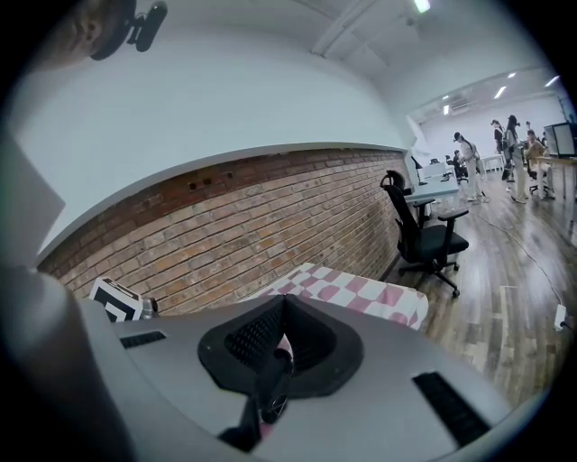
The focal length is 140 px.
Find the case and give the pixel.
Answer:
[271,389]

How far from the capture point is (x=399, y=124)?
1787 mm

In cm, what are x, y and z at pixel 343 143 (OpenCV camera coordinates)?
(41.2, -64.7, 88.7)

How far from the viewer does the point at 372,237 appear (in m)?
1.185

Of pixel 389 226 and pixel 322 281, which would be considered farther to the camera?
pixel 389 226

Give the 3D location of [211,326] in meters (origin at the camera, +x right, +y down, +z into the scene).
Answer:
(-0.043, 0.054, 0.060)

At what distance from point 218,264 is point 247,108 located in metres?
0.812

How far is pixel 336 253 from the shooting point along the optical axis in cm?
94.9

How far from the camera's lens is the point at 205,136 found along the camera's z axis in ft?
1.550

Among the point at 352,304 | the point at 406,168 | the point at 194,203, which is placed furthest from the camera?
the point at 406,168

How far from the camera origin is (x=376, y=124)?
48.16 inches

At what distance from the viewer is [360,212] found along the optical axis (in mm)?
1108

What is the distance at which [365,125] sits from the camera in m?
1.083

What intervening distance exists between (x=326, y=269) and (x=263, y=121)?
828 millimetres

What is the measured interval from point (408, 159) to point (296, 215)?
8.767ft

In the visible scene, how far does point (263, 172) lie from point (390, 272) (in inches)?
65.48

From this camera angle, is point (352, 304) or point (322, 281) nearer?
point (352, 304)

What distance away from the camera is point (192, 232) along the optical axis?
55.9 cm
